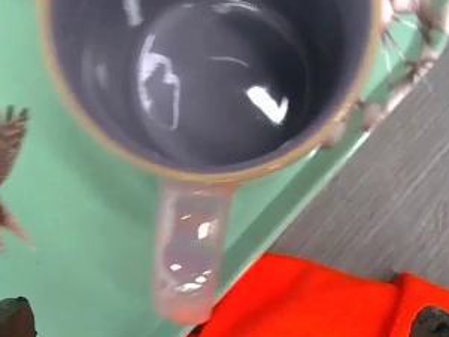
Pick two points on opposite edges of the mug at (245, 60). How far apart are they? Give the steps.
True size: about 8.0 cm
Endpoints: (70, 109), (381, 23)
Size in pixels = sqrt((381 - 70)^2 + (109 - 23)^2) = 323 px
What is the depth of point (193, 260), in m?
0.182
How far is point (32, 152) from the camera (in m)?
0.278
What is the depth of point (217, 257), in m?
0.183
